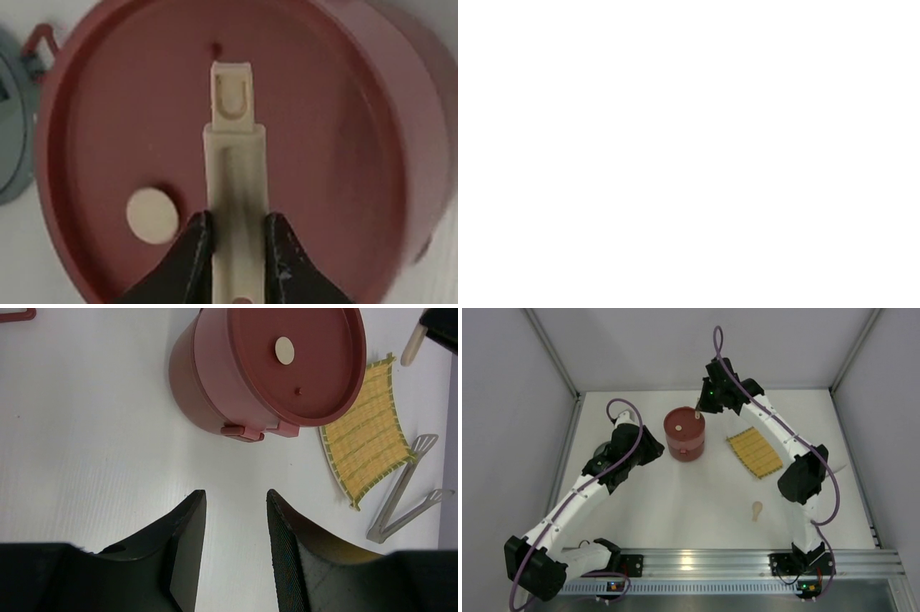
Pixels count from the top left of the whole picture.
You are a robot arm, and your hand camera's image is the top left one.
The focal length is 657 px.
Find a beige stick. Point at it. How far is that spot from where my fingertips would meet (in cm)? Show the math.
Where the fingertips would meet: at (237, 218), depth ≈ 14.9 cm
Beige stick: at (233, 142), depth ≈ 14.6 cm
Ahead = object depth − fingertip depth = 14.6 − 14.9 = -0.3 cm
Right of the fingertips ≈ -0.1 cm
Down from the fingertips ≈ -1.7 cm
Total distance = √(ahead² + right² + down²) = √((-0.3)² + (-0.1)² + (-1.7)²) = 1.7 cm
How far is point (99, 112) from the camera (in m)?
0.248
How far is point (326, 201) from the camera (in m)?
0.213
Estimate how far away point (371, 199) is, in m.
0.206
